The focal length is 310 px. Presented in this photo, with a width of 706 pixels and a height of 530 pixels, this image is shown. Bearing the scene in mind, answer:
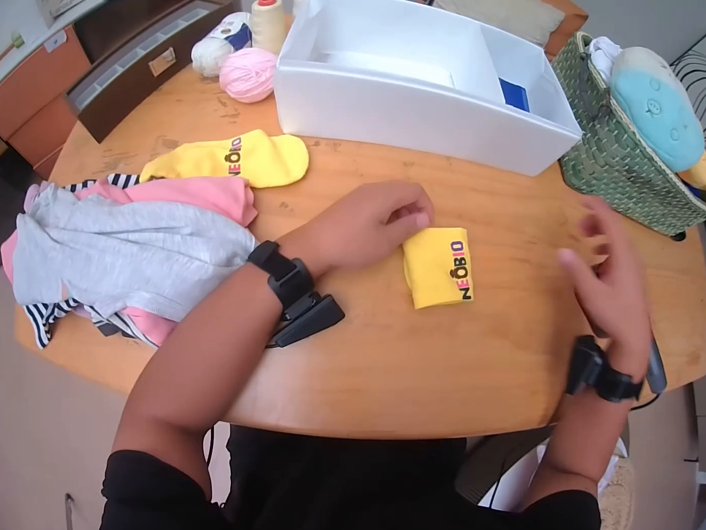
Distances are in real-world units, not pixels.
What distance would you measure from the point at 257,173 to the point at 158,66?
0.902 feet

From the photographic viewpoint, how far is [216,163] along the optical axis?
0.335 m

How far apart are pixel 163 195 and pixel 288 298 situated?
0.543 feet

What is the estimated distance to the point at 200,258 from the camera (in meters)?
0.260

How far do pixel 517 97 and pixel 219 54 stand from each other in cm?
43.6

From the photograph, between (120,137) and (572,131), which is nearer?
(572,131)

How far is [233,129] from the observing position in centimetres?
36.6

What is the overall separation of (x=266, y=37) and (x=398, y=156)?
10.72 inches

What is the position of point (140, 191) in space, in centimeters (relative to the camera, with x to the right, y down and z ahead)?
(-22.6, -7.7, 27.0)

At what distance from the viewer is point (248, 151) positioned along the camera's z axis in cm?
35.1

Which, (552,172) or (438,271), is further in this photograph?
(552,172)

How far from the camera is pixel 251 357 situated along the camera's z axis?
0.271 m

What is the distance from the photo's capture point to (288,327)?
283 millimetres

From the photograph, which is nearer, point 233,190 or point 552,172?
point 233,190

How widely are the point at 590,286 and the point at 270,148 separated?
382 millimetres

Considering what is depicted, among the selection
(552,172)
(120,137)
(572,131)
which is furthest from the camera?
(552,172)

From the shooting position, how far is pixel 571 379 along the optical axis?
0.275 metres

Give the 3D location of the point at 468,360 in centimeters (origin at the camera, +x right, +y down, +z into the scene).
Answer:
(12.9, 10.8, 32.6)

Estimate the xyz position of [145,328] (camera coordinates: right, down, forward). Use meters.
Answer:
(-0.193, 0.058, 0.239)

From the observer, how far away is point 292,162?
34.9 centimetres

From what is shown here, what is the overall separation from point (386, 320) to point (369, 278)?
49 millimetres

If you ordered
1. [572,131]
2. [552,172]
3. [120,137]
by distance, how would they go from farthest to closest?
[552,172]
[120,137]
[572,131]

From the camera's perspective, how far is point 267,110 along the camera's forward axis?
380mm
